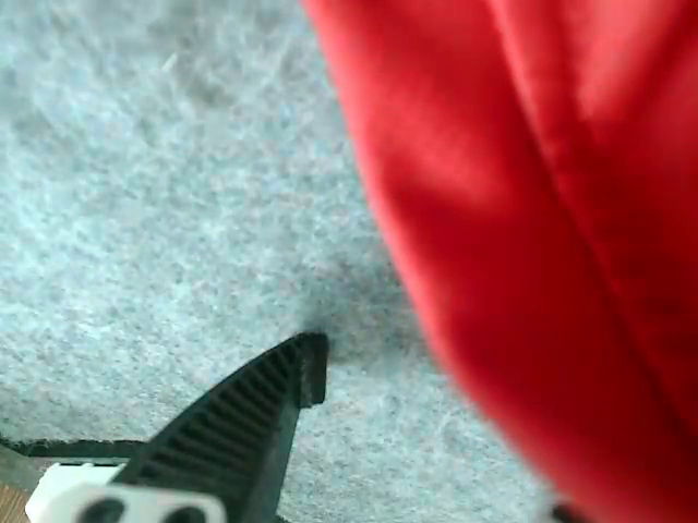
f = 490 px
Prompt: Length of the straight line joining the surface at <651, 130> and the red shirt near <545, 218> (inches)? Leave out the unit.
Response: 0.6

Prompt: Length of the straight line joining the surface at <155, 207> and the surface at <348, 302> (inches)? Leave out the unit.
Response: 1.5

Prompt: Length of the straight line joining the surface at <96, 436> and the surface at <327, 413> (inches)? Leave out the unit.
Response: 3.4

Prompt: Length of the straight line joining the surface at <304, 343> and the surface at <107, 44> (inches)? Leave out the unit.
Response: 2.4

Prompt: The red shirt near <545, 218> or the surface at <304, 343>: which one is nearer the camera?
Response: red shirt near <545, 218>

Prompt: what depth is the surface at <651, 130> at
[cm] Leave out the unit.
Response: 5.6

